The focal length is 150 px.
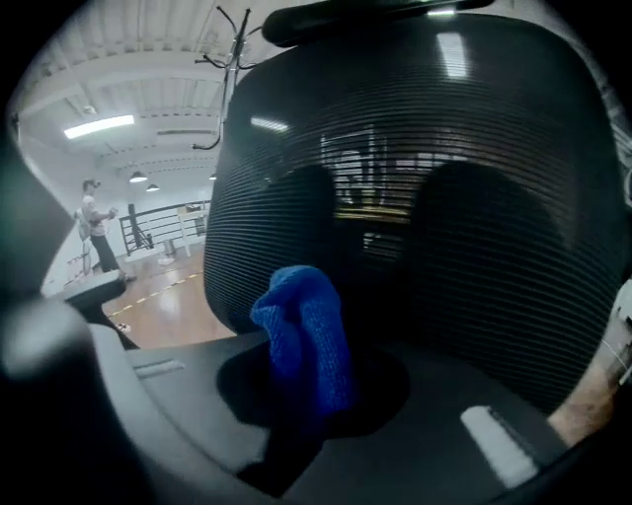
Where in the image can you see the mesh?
[426,198]

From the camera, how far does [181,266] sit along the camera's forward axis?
1942mm

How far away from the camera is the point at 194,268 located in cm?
186.3

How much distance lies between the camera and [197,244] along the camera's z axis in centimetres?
322.4

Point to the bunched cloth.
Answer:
[302, 331]
